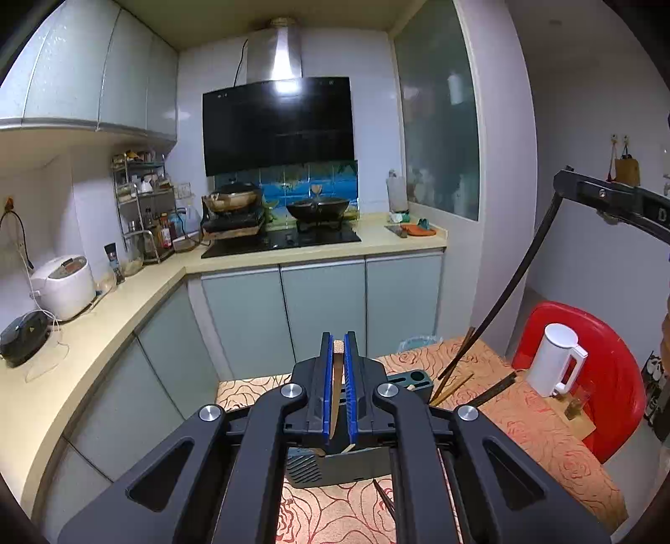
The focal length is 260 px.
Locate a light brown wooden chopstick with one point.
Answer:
[335,389]

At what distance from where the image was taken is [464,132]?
803mm

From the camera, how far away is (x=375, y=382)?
8.7cm

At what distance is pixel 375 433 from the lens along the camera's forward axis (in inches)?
2.53

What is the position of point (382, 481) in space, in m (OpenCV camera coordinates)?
(0.074, 0.312, 0.298)

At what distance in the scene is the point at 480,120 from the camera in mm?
677

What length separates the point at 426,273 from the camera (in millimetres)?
1160

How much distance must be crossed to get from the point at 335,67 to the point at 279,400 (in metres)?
1.735

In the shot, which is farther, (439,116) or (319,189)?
(319,189)

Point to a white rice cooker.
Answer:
(63, 287)

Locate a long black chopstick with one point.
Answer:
[511, 285]

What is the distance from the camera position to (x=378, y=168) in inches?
58.26

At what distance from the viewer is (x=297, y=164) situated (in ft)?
4.633

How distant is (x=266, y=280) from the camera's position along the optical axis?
1.074 meters

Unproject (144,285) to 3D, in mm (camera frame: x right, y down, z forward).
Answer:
(-749, 30, 817)

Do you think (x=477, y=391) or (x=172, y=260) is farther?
(x=172, y=260)

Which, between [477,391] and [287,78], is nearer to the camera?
[477,391]

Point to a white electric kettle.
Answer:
[559, 360]

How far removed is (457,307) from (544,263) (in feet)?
4.821

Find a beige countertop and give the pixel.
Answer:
[105,318]

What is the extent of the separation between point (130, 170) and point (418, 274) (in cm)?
151.1

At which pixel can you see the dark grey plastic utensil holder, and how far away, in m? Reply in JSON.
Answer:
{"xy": [331, 465], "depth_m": 0.264}

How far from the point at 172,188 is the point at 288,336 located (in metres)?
1.108
